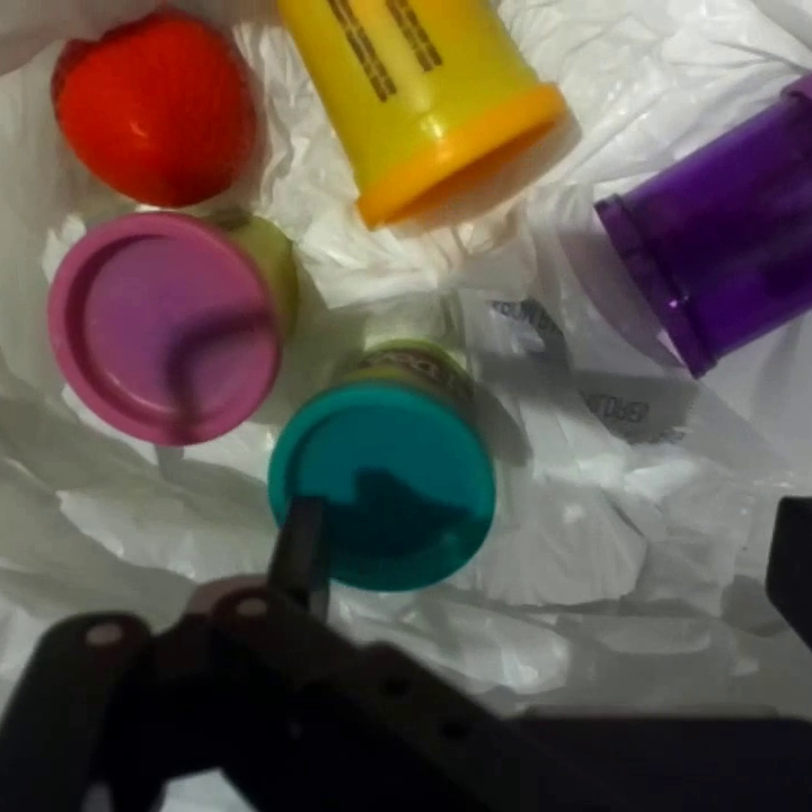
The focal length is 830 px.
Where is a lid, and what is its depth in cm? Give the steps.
Location: (160, 302)
Opposite edges: (116, 220), (212, 438)
Size in pixels = √((212 - 116)² + (438 - 220)²) = 238 px
True size ≈ 4.9 cm
Depth = focal length × true size / size in pixels = 830 × 4.9 / 238 = 17.1 cm
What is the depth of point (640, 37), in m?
0.189
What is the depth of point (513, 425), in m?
0.223
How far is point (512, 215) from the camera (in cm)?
19.7
